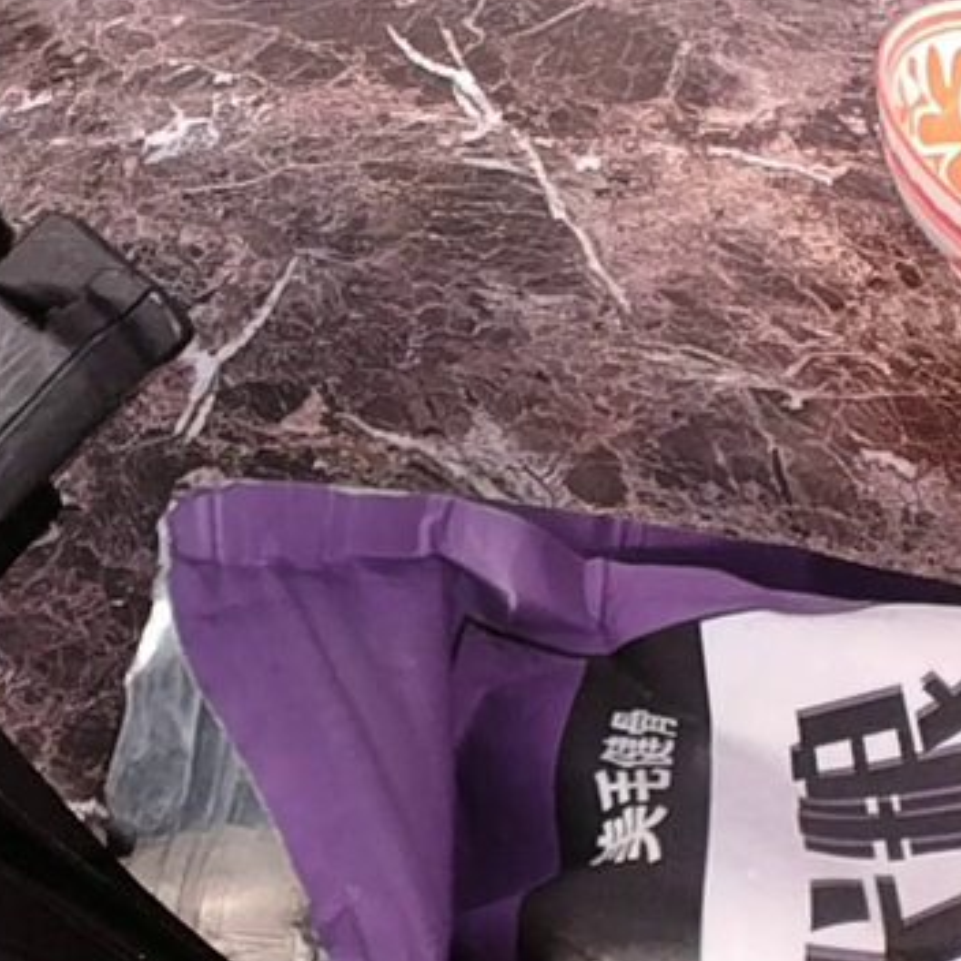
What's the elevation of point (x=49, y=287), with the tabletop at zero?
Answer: around 15.3 cm
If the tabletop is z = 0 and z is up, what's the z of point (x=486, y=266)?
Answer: around 0.0 cm
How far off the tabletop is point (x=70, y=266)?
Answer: around 15.2 cm
